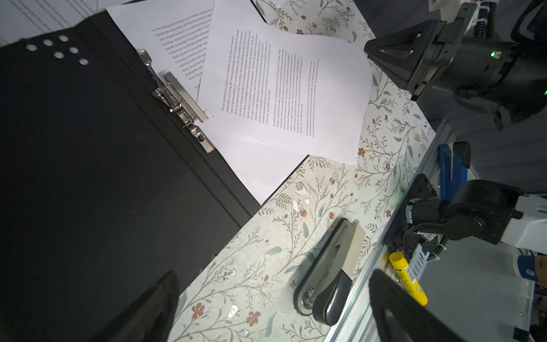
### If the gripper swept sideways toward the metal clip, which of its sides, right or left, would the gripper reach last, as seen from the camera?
left

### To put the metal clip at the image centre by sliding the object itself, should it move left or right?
right

